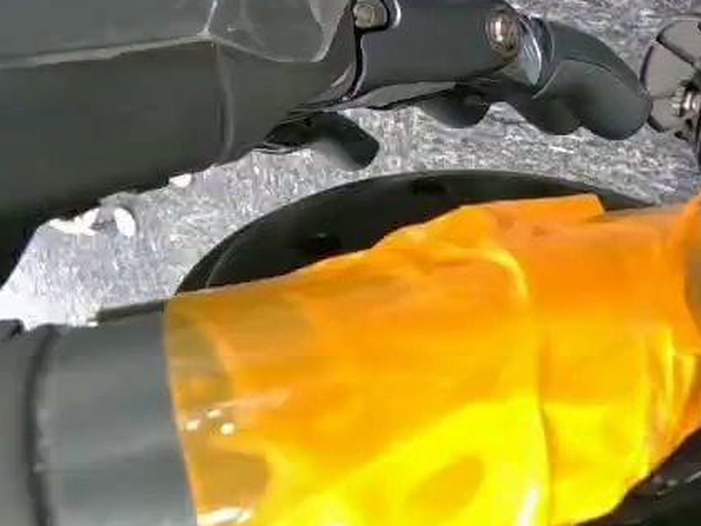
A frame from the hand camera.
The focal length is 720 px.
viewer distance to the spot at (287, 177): 95 cm.
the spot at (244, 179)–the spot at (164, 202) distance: 19 cm.
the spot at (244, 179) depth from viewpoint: 101 cm.
